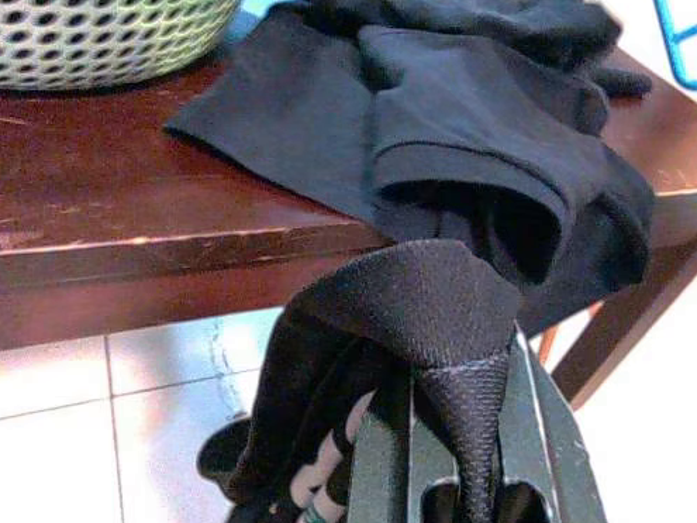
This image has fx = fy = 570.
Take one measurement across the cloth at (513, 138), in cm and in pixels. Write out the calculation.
Real size ~ 27.4 cm
Edges: (281, 5), (649, 216)
Size in pixels = sqrt((649 - 281)**2 + (216 - 5)**2) = 424 px
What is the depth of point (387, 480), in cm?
7.1
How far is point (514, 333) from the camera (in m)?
0.091
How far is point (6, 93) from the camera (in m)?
0.272
